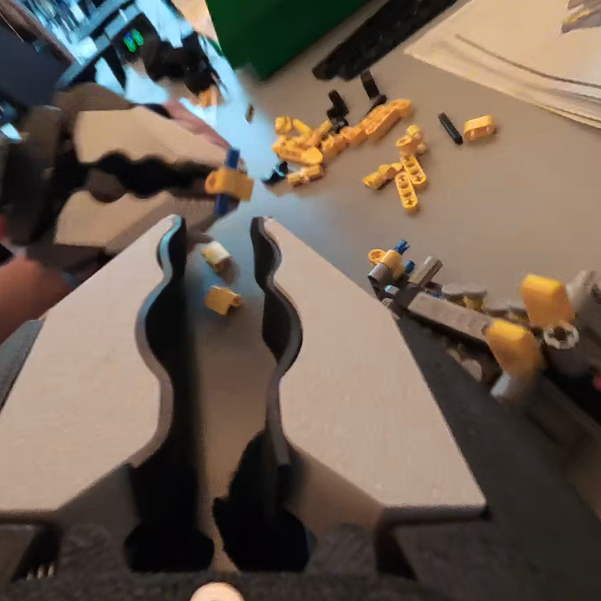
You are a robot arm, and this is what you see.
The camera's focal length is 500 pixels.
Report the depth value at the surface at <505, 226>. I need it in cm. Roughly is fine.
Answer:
The depth is 25 centimeters.
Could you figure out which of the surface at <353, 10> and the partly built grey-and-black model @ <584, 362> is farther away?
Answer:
My answer is the surface at <353, 10>.
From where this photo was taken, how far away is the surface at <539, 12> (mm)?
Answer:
The camera is 328 millimeters from the surface at <539, 12>.
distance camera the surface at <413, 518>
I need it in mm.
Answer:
About 67 millimeters from the camera.
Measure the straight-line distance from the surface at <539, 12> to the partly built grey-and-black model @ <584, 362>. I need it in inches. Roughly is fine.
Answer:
They're about 11 inches apart.
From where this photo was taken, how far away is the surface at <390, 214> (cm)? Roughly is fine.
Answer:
The surface at <390, 214> sits about 29 centimeters away.
